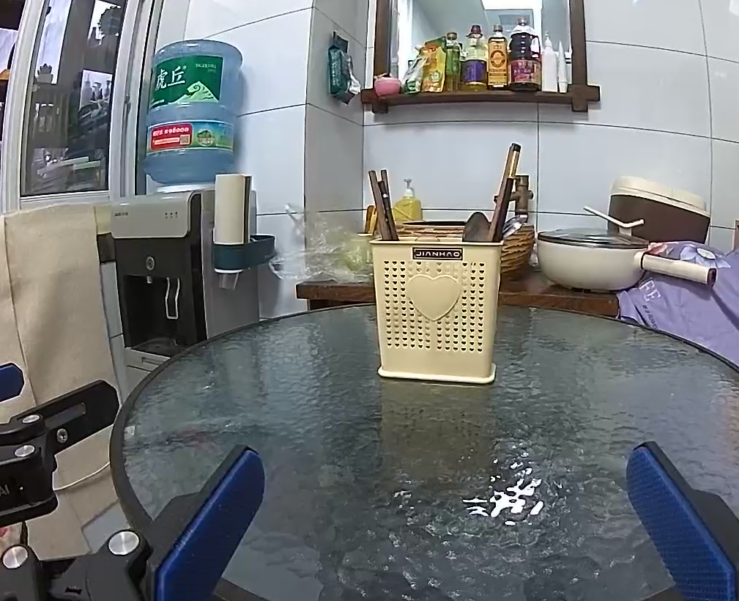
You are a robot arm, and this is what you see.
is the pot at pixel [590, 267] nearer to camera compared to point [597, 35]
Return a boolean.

true

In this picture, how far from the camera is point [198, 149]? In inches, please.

41.8 inches

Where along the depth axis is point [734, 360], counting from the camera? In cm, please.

65.1 centimeters

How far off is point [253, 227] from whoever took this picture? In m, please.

1.252 meters

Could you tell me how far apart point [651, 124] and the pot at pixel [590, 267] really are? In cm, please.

68.2 centimeters

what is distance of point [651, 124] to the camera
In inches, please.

45.8 inches

